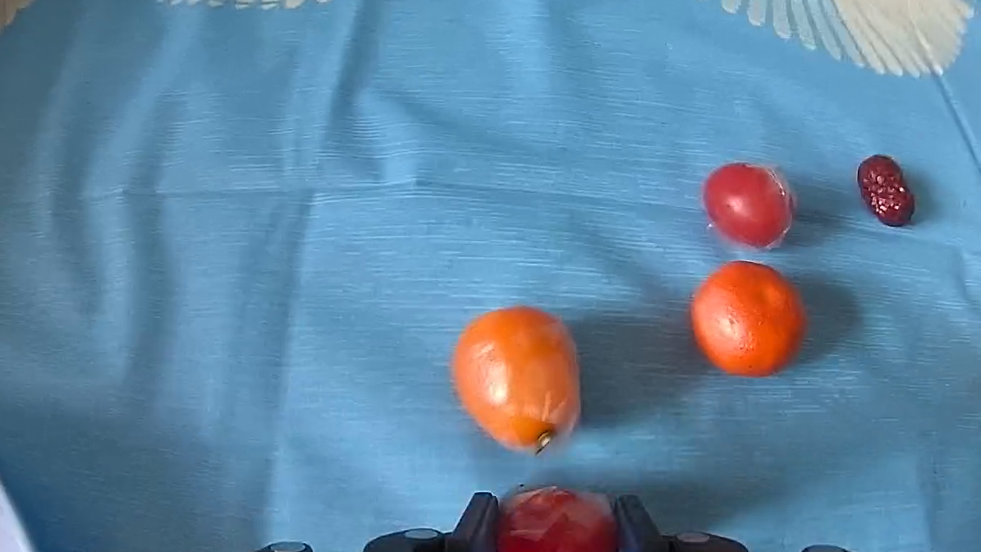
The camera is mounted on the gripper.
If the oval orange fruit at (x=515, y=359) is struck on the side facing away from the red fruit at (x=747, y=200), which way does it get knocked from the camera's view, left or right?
right
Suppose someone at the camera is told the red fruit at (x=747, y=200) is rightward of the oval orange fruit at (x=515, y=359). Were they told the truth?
yes
